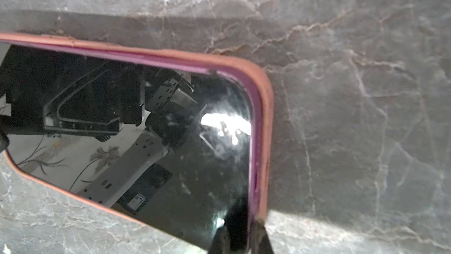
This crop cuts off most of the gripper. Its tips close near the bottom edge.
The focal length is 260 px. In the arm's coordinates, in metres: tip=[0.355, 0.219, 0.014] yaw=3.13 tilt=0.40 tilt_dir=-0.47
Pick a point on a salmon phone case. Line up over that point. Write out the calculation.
Salmon phone case: pixel (265, 119)
Going straight down, the gripper lands at: (241, 229)
Error right in the picture ≈ 0.008 m
Error up in the picture ≈ 0.041 m
Picture right, in the arm's axes = (cos(yaw), sin(yaw)) = (cos(3.13), sin(3.13)) = (-1.000, 0.012)
Picture up, in the arm's axes = (-sin(yaw), cos(yaw)) = (-0.012, -1.000)
Move = error right × picture right + error up × picture up = 0.008 × (-1.000, 0.012) + 0.041 × (-0.012, -1.000) = (-0.008, -0.041) m
Goal = tip + move = (0.355, 0.219) + (-0.008, -0.041) = (0.347, 0.178) m
Length of the move = √((-0.008)² + (-0.041)²) = 0.042 m
Lined up already (within 0.02 m)? 0.042 ≥ 0.02, so no
